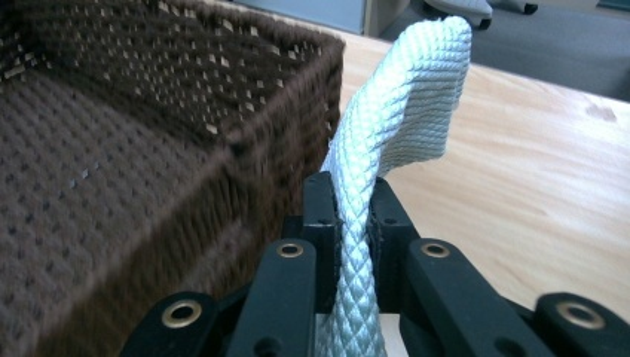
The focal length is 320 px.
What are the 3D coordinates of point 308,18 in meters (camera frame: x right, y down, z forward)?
(-0.030, -0.810, 1.636)

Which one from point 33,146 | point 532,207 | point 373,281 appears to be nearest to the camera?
point 373,281

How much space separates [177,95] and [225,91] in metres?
0.060

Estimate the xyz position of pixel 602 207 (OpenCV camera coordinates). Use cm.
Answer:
(21.4, 2.2, 23.7)

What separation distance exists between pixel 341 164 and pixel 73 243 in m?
0.216

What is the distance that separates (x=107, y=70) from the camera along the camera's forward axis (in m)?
0.307

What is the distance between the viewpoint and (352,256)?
0.262 feet

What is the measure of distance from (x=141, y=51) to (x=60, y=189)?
126 millimetres

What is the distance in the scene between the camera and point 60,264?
20.6cm

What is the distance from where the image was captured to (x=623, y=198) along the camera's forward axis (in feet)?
0.795

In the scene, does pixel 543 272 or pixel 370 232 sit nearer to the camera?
pixel 370 232

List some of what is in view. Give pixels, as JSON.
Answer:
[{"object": "cloth", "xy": [409, 95]}]

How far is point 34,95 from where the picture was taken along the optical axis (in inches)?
12.45

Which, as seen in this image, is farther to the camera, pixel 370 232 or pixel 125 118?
pixel 125 118

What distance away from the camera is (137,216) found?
228 mm

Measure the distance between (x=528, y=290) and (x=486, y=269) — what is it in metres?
0.025

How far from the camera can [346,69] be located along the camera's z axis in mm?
370

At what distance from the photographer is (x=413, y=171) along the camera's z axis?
0.264 meters
